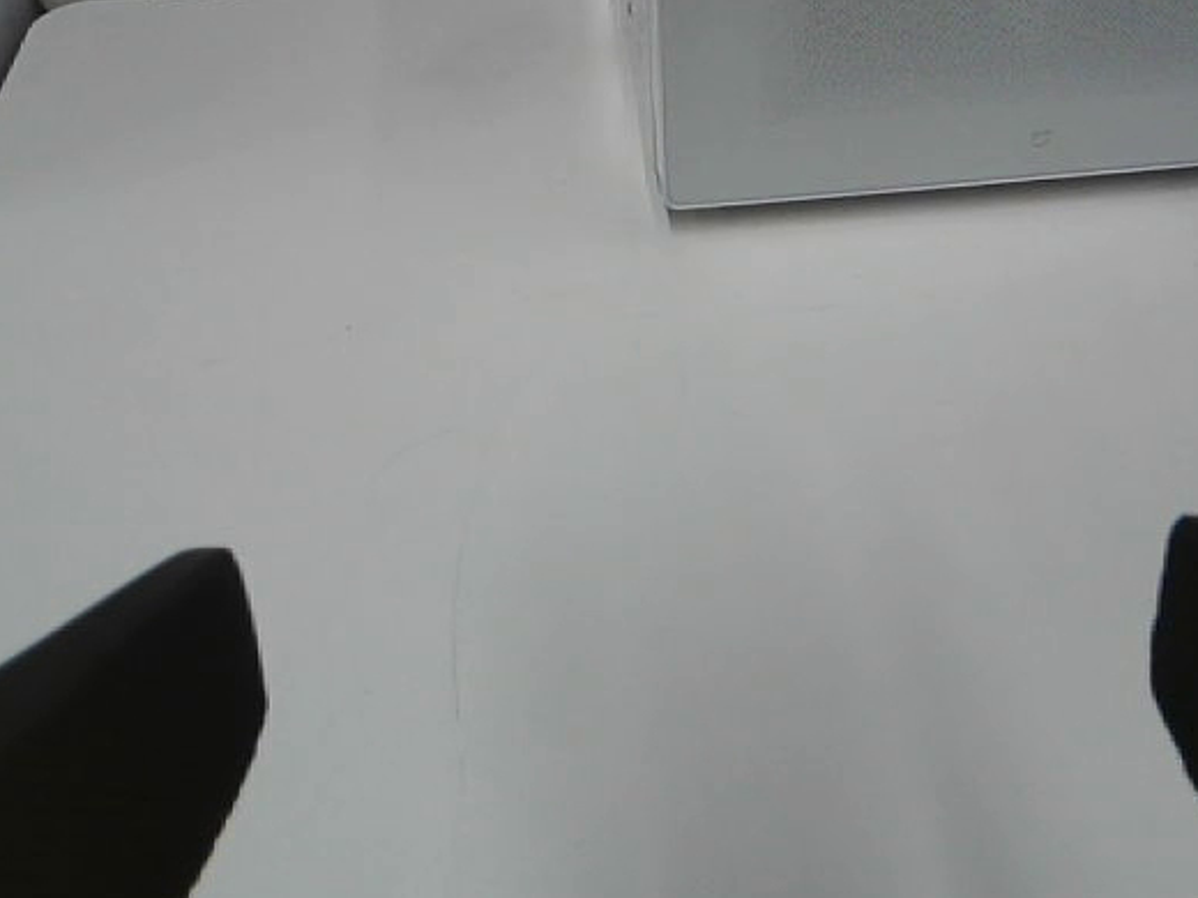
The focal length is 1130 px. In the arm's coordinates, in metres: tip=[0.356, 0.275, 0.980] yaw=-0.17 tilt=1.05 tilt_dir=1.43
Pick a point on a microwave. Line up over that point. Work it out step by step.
Microwave: at (1035, 19)
Where the gripper would land: below the image
Offset right in the image ≈ 0.133 m
Offset up in the image ≈ 0.375 m
Image right, in the arm's axes = (cos(yaw), sin(yaw)) = (cos(-0.17), sin(-0.17)) = (0.986, -0.169)
Image up, in the arm's axes = (-sin(yaw), cos(yaw)) = (0.169, 0.986)
Move = offset right · image right + offset up · image up = 0.133 · (0.986, -0.169) + 0.375 · (0.169, 0.986) = (0.195, 0.347) m
Target = tip + move = (0.356, 0.275) + (0.195, 0.347) = (0.551, 0.622) m
Length of the move = √(0.195² + 0.347²) = 0.398 m
Lined up already (within 0.02 m)? 0.398 ≥ 0.02, so no
